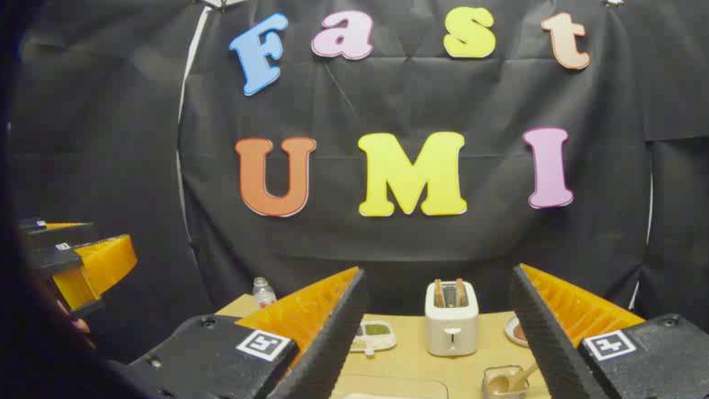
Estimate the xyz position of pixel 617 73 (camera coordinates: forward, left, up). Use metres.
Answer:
(0.724, -1.059, 0.574)

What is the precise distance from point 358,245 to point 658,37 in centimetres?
154.8

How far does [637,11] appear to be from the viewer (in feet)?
1.781

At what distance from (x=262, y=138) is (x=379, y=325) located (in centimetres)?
80.6

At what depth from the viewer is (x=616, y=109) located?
2.433ft

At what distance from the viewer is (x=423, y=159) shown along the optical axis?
94.3 centimetres

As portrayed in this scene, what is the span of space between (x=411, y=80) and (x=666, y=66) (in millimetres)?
1064

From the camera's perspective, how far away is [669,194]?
0.586 metres

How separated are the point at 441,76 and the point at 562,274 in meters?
0.930

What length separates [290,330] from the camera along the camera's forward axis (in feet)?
0.323

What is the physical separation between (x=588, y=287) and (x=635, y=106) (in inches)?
34.37

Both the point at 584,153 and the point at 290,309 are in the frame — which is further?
the point at 584,153

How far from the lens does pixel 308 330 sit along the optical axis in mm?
100

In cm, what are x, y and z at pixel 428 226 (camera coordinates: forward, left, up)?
(93.3, -23.6, -10.4)

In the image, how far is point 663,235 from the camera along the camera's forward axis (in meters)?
0.612

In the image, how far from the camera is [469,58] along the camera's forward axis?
89.3cm

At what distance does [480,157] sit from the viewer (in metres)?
0.898

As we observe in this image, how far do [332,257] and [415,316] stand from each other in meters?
0.350

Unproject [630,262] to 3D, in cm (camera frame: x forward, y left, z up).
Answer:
(73.5, -102.4, -34.4)

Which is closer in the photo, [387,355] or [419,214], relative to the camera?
[387,355]

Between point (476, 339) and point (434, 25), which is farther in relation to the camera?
point (434, 25)
